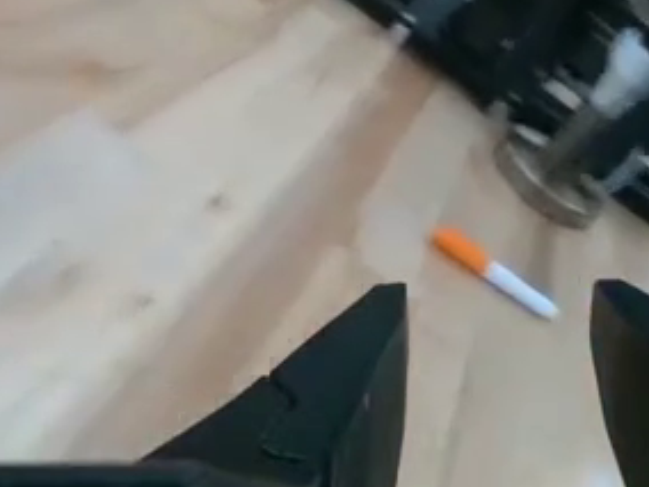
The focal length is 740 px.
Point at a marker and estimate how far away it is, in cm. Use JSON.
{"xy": [462, 250], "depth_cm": 43.1}
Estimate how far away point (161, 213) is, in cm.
31.9
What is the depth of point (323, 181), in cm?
41.1
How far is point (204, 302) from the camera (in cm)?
29.8
